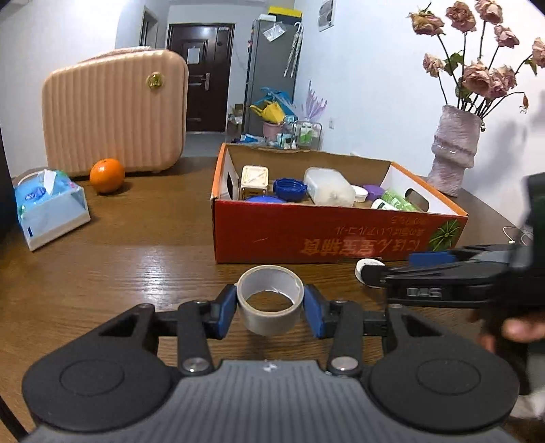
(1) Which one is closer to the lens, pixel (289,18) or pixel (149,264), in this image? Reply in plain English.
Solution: It looks like pixel (149,264) is nearer.
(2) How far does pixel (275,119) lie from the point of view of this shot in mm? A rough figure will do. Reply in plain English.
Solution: About 2474 mm.
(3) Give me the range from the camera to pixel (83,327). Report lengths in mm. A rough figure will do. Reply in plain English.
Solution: Somewhere near 158 mm.
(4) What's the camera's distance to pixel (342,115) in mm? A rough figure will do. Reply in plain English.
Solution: That's 1651 mm.
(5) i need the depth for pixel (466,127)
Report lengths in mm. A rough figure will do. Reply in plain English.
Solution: It's roughly 471 mm from the lens.
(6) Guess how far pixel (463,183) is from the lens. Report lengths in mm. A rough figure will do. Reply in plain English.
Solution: Looks like 710 mm.
